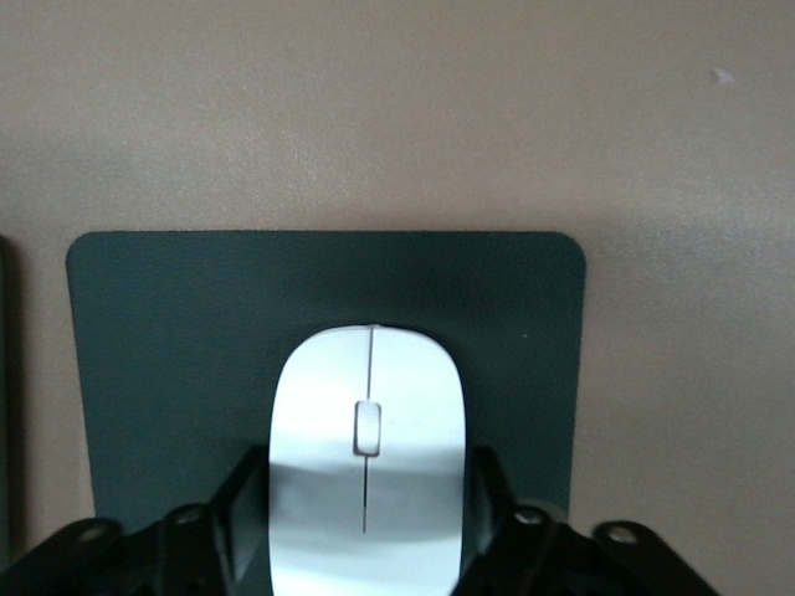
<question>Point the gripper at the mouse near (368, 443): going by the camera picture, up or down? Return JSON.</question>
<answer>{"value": "up"}</answer>
